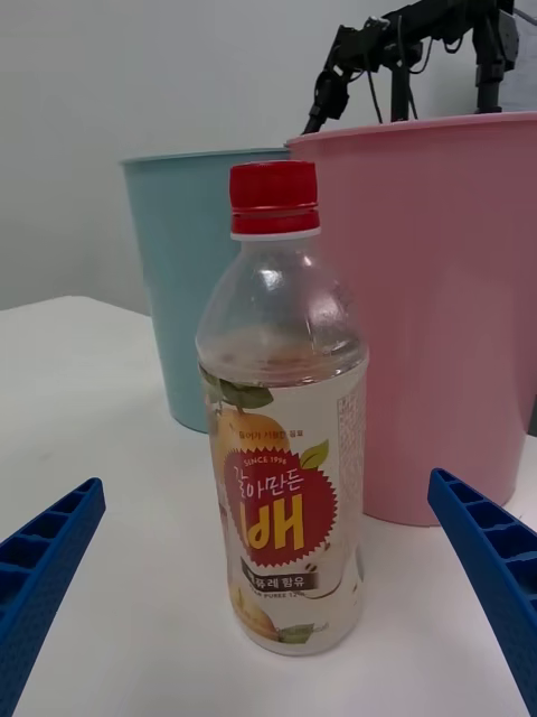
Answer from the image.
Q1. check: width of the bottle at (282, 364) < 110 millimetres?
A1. yes

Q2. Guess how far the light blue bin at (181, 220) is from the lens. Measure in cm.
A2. 30.5 centimetres

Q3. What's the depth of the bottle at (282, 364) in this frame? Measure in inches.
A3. 5.8 inches

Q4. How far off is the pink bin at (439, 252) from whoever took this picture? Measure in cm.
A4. 19.9 centimetres

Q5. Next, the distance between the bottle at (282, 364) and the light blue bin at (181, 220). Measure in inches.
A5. 7.8 inches

